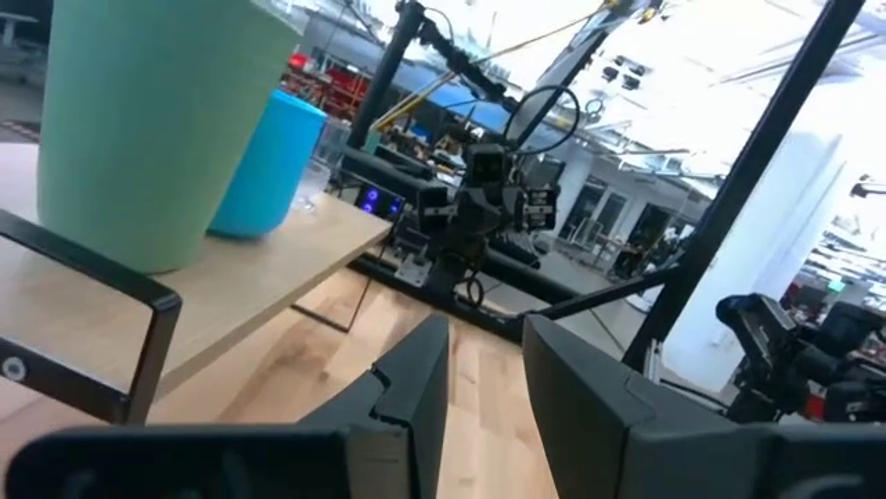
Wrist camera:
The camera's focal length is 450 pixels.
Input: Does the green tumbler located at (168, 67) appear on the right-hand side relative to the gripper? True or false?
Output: false
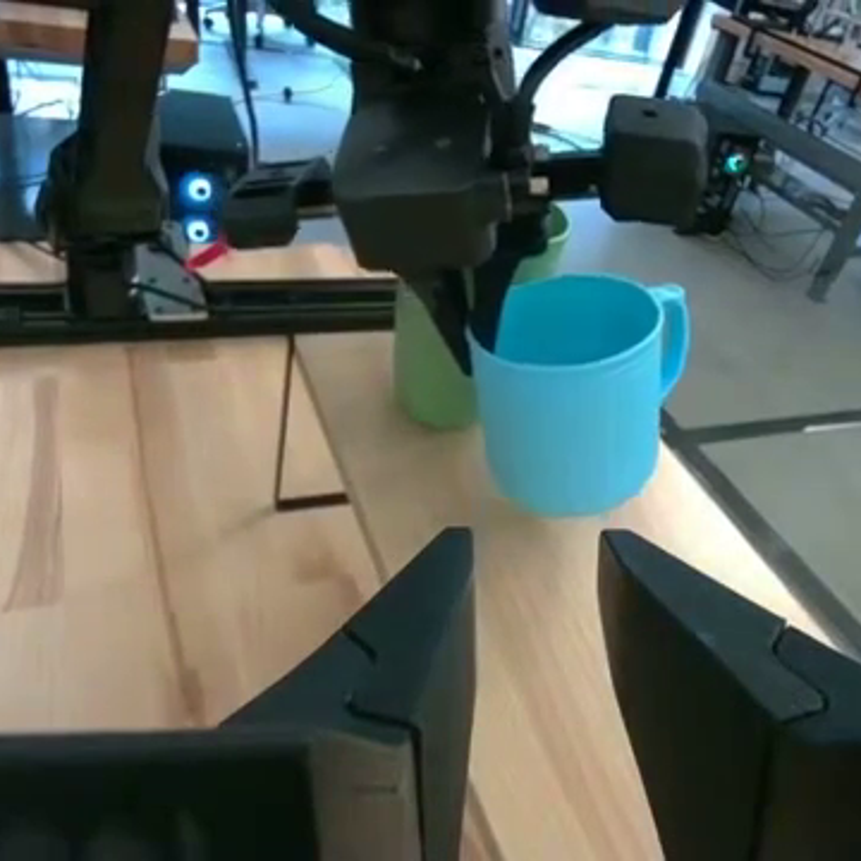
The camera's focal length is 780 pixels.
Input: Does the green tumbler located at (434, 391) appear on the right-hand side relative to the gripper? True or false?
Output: false
